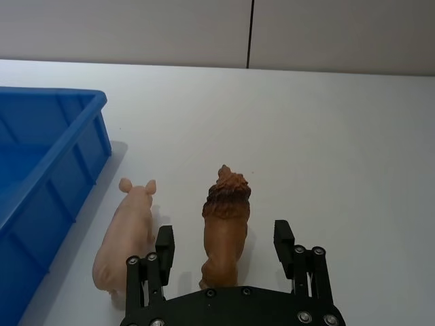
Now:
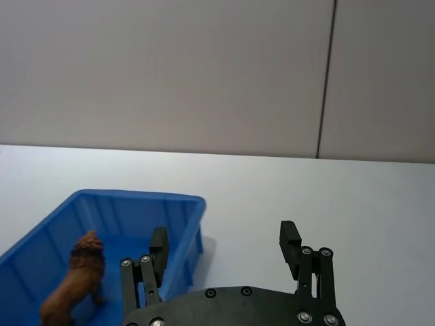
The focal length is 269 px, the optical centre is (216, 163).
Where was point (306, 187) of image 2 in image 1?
[230, 95]
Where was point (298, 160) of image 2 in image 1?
[226, 70]
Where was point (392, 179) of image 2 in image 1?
[314, 87]
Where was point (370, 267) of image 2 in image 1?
[279, 160]
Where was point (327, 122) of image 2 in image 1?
[255, 27]
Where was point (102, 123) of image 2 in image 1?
out of view
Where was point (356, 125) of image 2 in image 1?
[284, 30]
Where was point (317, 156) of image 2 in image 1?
[246, 67]
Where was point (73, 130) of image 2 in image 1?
out of view
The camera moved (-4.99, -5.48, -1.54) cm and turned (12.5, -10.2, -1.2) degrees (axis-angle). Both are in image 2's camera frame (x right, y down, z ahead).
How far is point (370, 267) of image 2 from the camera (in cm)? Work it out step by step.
Match in image 1: (279, 160)
Lens distortion: small
Corrected for the turn = (279, 160) rotated by (-12.5, 10.2, 1.2) degrees = (334, 223)
Shift in y = 223 - 267 = -44 px
Pixels from centre = 223 - 163 = 60 px
Depth = (focal length × move down - pixels from centre × move ahead) / shift = (269 × (-5.48) - 60 × (-1.54)) / (-44) = (-1474.12 - (-92.4)) / (-44) = -1381.72 / (-44) = 31.4 cm
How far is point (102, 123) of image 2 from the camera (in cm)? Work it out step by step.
Match in image 1: out of view, so can't triangulate
Depth ≈ 62.7 cm
